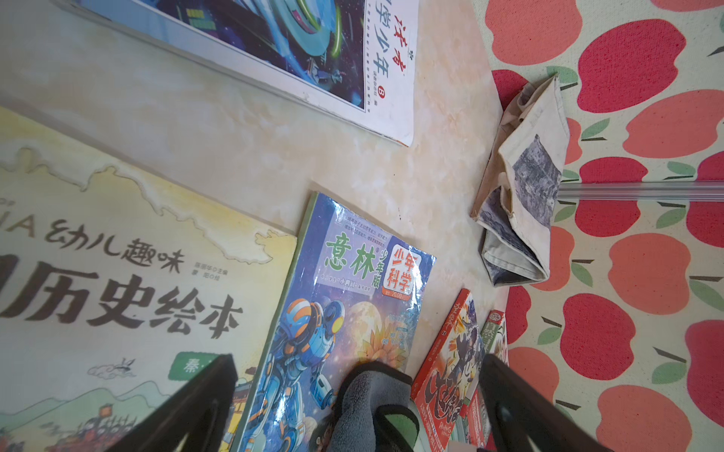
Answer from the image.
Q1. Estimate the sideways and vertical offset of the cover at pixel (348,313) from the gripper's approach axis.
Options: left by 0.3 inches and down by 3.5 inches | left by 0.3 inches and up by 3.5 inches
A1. left by 0.3 inches and down by 3.5 inches

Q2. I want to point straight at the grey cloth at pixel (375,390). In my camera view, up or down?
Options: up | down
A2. down

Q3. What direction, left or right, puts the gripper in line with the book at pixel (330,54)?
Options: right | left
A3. left

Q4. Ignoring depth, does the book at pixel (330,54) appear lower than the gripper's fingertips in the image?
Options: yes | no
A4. no

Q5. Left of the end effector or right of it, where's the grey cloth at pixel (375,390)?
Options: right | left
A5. right

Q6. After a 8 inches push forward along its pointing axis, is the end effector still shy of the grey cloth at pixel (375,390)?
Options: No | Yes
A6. No

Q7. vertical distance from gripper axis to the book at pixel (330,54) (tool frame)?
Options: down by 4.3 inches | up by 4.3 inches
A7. up by 4.3 inches

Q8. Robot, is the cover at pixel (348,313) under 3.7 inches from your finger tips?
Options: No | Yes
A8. No

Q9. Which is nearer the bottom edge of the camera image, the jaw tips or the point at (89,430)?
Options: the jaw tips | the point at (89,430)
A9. the point at (89,430)

